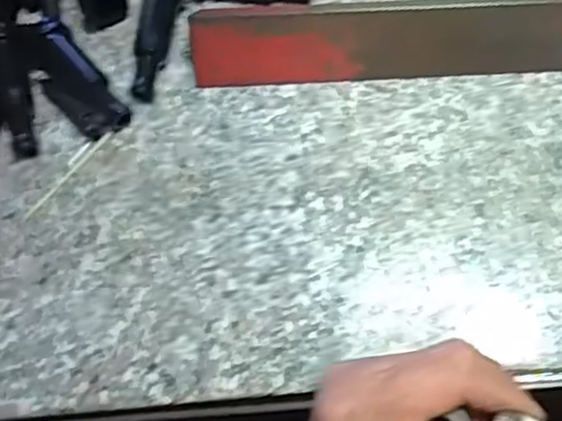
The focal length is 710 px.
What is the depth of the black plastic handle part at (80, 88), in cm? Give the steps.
Opposite edges: (31, 26), (114, 132)
True size ≈ 6.8 cm
Apparent size = √((114 − 31)² + (132 − 26)²) = 135 px
Depth = focal length × true size ÷ apparent size = 710 × 6.8 ÷ 135 = 35.8 cm
